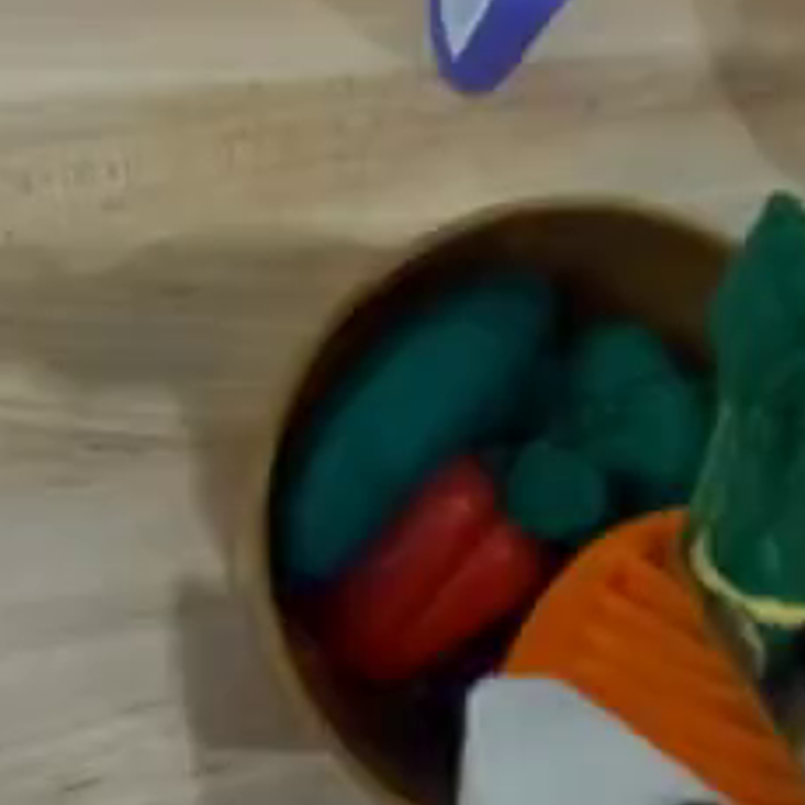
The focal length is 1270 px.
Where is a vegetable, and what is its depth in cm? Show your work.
Location: (449, 572)
Edge pixels: (326, 646), (506, 519)
Span in pixels = √((506 - 326)² + (646 - 519)²) = 220 px
Physical span ≈ 5.1 cm
Distance from the camera = focal length × physical span / span in pixels = 1270 × 5.1 / 220 = 29.4 cm
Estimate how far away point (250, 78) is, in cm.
35.8
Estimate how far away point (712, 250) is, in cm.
28.9
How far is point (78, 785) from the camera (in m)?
0.327
